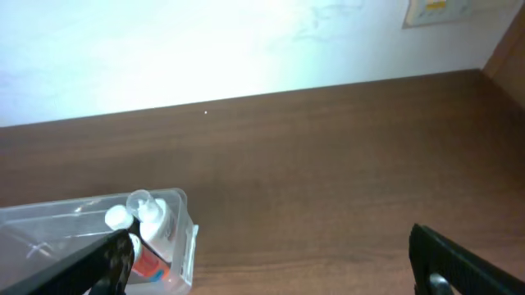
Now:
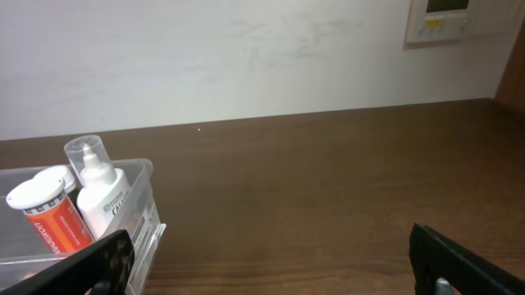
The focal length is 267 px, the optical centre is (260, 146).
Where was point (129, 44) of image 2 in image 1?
[129, 37]
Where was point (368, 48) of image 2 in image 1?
[368, 29]
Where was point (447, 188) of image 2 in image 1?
[414, 184]
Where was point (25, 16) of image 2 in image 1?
[19, 15]
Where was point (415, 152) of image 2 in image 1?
[397, 143]
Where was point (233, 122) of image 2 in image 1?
[237, 102]
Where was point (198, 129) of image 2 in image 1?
[205, 112]
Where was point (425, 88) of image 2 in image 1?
[420, 63]
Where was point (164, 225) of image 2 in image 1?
[197, 226]
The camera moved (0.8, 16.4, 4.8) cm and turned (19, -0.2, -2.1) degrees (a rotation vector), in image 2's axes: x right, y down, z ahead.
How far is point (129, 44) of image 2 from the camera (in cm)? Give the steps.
Match in image 1: (129, 37)
Lens distortion: small
With the camera's turn undone = (129, 37) rotated by (-19, 0.2, 2.1) degrees = (142, 127)
Shift in y = 127 - 44 = 83 px
Pixels from centre = 127 - 146 = -19 px
Depth = (focal length * move down - pixels from centre * move ahead) / shift = (267 * 16.4 - (-19) * 4.8) / 83 = (4378.8 - (-91.2)) / 83 = 4470 / 83 = 53.9 cm
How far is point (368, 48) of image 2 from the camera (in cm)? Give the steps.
Match in image 1: (368, 29)
Lens distortion: small
With the camera's turn undone = (368, 29) rotated by (-19, 0.2, 2.1) degrees = (363, 128)
Shift in y = 128 - 48 = 80 px
Pixels from centre = 128 - 146 = -18 px
Depth = (focal length * move down - pixels from centre * move ahead) / shift = (267 * 16.4 - (-18) * 4.8) / 80 = (4378.8 - (-86.4)) / 80 = 4465.2 / 80 = 55.8 cm
